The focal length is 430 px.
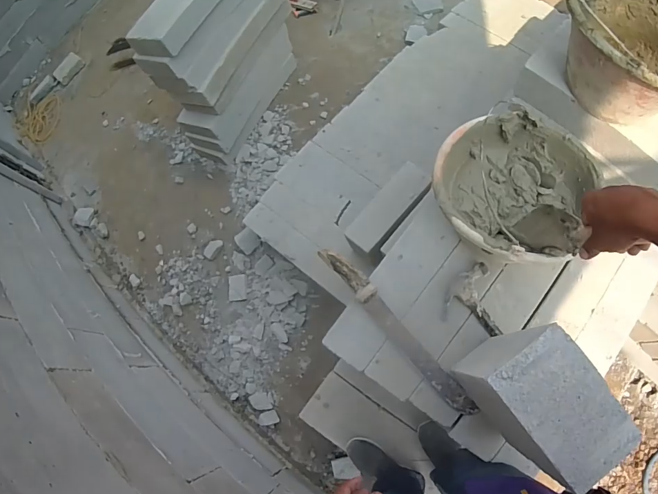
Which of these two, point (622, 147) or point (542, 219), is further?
point (622, 147)

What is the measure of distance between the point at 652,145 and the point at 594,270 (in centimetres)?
28.6

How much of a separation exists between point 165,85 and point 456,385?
135.3cm

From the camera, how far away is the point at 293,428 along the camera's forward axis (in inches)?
60.02

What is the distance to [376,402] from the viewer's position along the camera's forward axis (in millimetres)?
1299

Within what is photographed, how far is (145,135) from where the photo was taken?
200.8 centimetres

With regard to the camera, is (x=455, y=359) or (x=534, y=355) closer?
(x=534, y=355)

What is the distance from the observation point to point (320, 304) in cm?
162.7

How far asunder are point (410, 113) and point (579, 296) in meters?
1.065

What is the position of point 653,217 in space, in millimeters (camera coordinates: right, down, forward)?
(292, -36, 306)

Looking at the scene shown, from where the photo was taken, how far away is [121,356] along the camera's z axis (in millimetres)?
1252

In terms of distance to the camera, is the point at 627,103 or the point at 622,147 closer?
the point at 627,103

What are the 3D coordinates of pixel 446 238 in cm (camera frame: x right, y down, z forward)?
(22.7, -1.7, 80.2)

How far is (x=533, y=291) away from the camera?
2.471 ft

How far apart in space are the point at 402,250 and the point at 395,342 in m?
0.179

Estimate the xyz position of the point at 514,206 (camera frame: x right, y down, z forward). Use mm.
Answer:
(319, -76, 688)

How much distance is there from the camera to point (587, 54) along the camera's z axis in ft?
1.711

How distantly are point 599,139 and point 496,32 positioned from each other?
1227mm

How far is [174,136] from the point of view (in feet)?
6.486

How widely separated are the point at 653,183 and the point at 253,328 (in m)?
1.437

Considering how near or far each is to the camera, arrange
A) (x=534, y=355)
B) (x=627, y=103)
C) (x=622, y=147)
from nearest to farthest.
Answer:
(x=534, y=355) → (x=627, y=103) → (x=622, y=147)

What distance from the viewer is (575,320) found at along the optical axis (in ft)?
2.373

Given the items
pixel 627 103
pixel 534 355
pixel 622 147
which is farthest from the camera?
pixel 622 147
